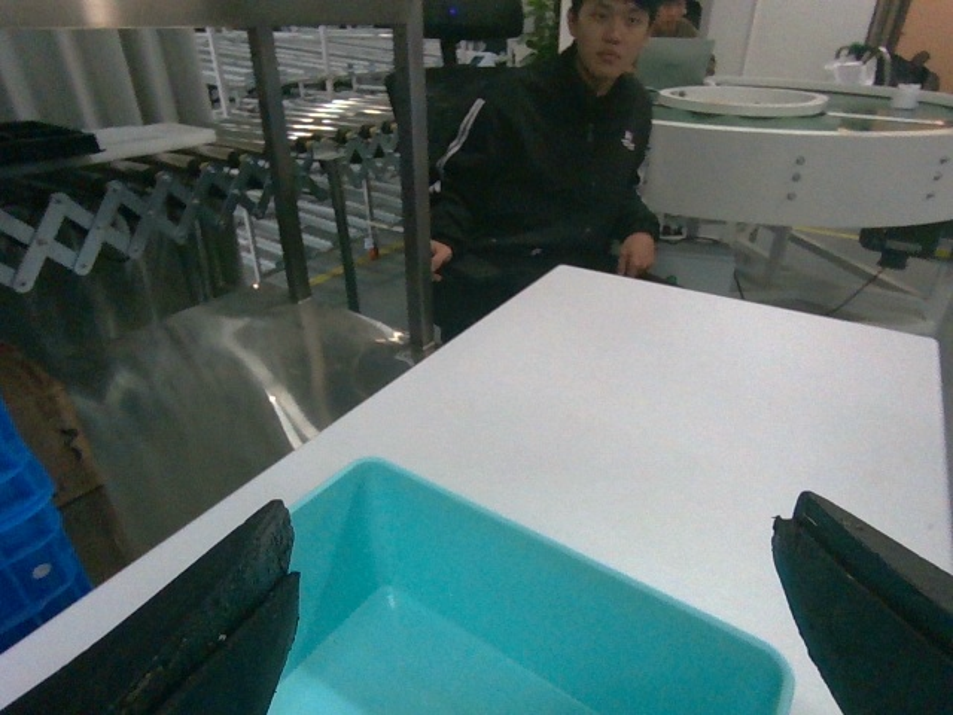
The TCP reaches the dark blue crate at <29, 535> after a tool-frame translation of 31.7 centimetres left, 22.8 centimetres down and 21.8 centimetres forward.
